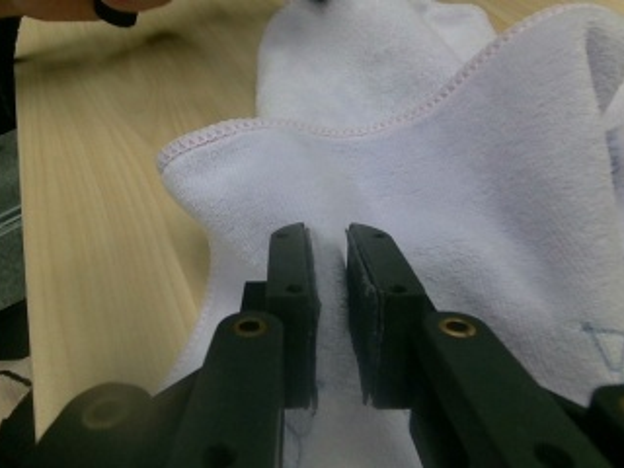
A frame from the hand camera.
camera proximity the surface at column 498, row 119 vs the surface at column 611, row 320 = The surface at column 611, row 320
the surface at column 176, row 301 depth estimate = 6.8 in
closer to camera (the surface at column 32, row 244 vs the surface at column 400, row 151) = The surface at column 400, row 151
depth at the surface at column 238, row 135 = 5.8 in
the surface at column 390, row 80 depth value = 8.1 in
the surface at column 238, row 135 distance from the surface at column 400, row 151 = 2.6 in
